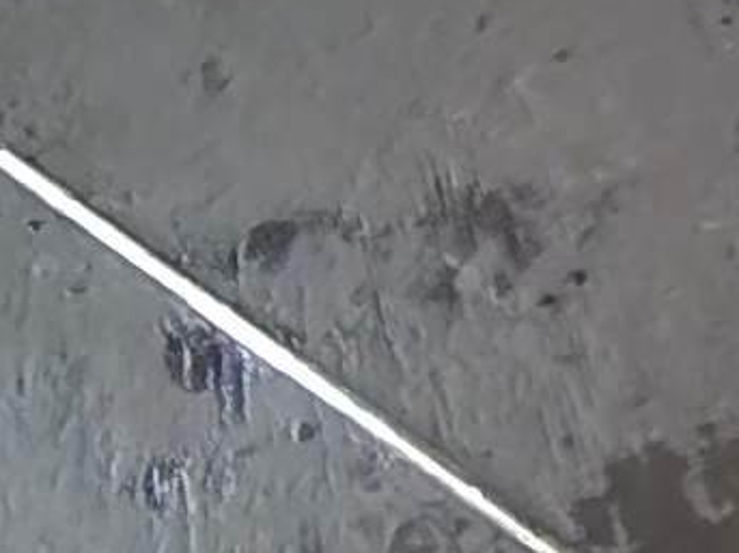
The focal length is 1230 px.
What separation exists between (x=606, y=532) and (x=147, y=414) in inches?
12.06

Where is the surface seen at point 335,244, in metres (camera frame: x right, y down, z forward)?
(-0.024, -0.023, 0.868)

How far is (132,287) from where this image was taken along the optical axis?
85.4cm

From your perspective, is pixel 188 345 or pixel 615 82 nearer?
pixel 188 345

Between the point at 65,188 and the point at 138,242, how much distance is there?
7.6 centimetres

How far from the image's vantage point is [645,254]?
0.838 metres

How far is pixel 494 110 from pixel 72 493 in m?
0.412

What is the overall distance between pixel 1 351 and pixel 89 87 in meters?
0.235

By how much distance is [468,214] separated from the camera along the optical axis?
870mm

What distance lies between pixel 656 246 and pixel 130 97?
417mm

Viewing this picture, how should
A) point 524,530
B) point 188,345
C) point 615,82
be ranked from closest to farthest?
point 524,530
point 188,345
point 615,82

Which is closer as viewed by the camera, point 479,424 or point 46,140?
point 479,424

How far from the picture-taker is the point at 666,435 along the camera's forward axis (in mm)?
768

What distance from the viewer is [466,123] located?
921 millimetres

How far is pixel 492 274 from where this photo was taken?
0.840 metres

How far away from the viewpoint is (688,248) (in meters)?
0.840

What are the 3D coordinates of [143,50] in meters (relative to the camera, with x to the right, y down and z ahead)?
(-0.178, -0.178, 0.989)

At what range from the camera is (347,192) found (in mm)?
895

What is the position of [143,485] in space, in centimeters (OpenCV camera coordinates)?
(-14.2, 13.2, 78.1)

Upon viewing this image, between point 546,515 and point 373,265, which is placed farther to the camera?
point 373,265

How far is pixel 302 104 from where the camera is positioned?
950 mm

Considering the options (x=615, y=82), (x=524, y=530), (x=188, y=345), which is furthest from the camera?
(x=615, y=82)

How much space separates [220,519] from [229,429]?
2.55 inches
